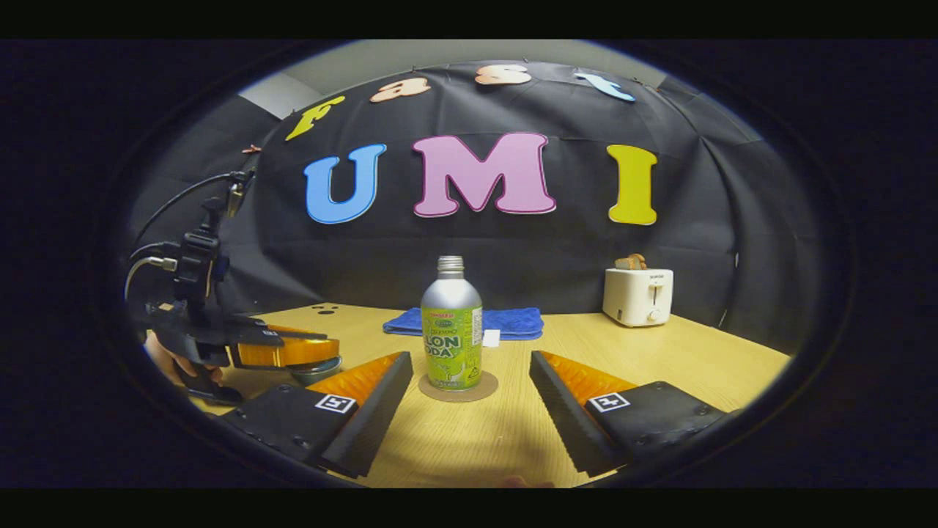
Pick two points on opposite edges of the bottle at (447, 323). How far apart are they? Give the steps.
Physical size ≈ 6.2 cm
Endpoints: (422, 324), (482, 322)
Apparent size = √((482 − 422)² + (324 − 322)²) = 60 px
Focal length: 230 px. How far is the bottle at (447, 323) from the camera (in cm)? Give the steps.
Distance = focal length × physical size ÷ apparent size = 230 × 6.2 ÷ 60 = 23.8 cm
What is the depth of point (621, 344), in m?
0.34
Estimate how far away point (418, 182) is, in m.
0.55
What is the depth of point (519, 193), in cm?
52.5
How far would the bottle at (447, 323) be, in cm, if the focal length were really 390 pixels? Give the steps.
Distance = focal length × physical size ÷ apparent size = 390 × 6.2 ÷ 60 = 40.3 cm
